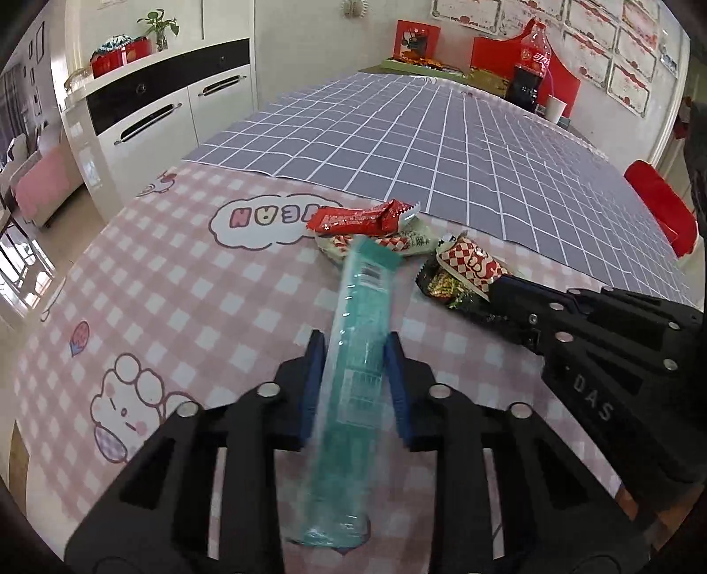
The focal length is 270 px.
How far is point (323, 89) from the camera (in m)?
0.426
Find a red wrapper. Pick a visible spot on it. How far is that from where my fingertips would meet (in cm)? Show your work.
Where the fingertips would meet: pixel (355, 343), depth ≈ 13.1 cm
Red wrapper: pixel (389, 218), depth ≈ 16.2 cm
Ahead = object depth - fingertip depth = 16.2 - 13.1 = 3.1 cm
Right of the fingertips ≈ 2.0 cm
Down from the fingertips ≈ -6.7 cm
Total distance = sqrt(ahead^2 + right^2 + down^2) = sqrt(3.1^2 + 2.0^2 + (-6.7)^2) = 7.6 cm
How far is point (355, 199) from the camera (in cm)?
20.3
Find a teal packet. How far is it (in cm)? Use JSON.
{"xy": [362, 315], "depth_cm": 12.6}
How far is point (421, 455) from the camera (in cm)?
9.7
